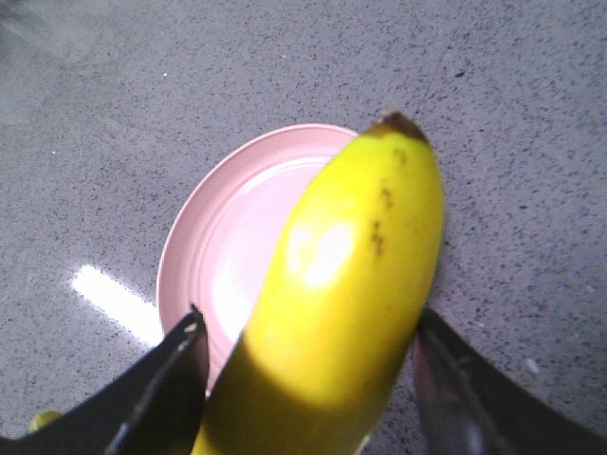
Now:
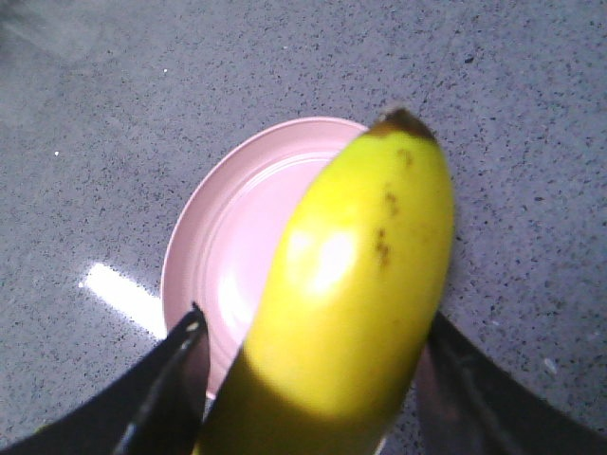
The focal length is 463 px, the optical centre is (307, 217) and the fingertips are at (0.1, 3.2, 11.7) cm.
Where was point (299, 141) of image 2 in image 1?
[295, 147]
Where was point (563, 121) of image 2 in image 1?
[547, 135]
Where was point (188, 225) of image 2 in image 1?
[184, 225]
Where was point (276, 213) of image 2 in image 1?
[272, 216]
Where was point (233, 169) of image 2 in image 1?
[231, 172]
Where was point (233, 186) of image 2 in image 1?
[230, 188]
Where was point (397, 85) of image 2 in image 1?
[391, 96]
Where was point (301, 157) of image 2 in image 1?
[297, 162]
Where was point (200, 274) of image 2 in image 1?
[196, 273]
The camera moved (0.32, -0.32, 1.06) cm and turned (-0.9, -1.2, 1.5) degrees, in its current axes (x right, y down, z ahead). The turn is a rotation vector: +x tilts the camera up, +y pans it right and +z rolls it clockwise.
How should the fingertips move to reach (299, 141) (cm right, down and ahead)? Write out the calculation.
Same point in image 1: (295, 147)
Lens distortion: small
Without the rotation = (295, 147) rotated by (0.9, 1.2, -1.5) degrees = (303, 140)
Parallax in x = 303 - 299 = 4 px, too small to triangulate
Estimated depth ≈ 34.3 cm
Right of the camera = (x - centre x) · depth / focal length = (299 - 307) · 34.3 / 463 = -0.6 cm
Down from the camera = (y - centre y) · depth / focal length = (141 - 217) · 34.3 / 463 = -5.6 cm
Offset = (right, down, depth) - fingertips = (-0.6, -5.6, 34.3) - (0.1, 3.2, 11.7) = (-0.7, -8.8, 22.6) cm
Between the fingers? no
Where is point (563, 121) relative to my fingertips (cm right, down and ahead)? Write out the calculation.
Same point in image 1: (547, 135)
Lens distortion: small
Without the rotation = (547, 135) rotated by (0.9, 1.2, -1.5) degrees = (558, 120)
Parallax in x = 558 - 563 = -5 px, too small to triangulate
Estimated depth ≈ 26.5 cm
Right of the camera ≈ 14.5 cm
Down from the camera ≈ -5.4 cm
Offset = (right, down, depth) - fingertips = (14.5, -5.4, 26.5) - (0.1, 3.2, 11.7) = (14.4, -8.6, 14.8) cm
Between the fingers? no
